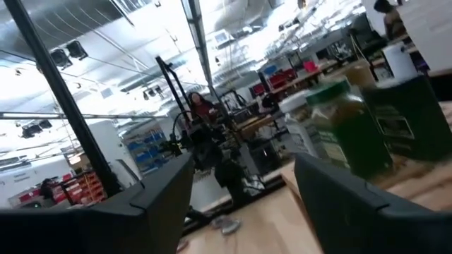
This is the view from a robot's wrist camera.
Operator: Panning which way, left or right, would be a mistake if you want the green-lidded jar @ (350, 136) centred in the shot?
Robot: left
Operator: Is the white-capped jar @ (294, 106) in the direction the gripper goes when it moves right in the camera image?
Robot: yes
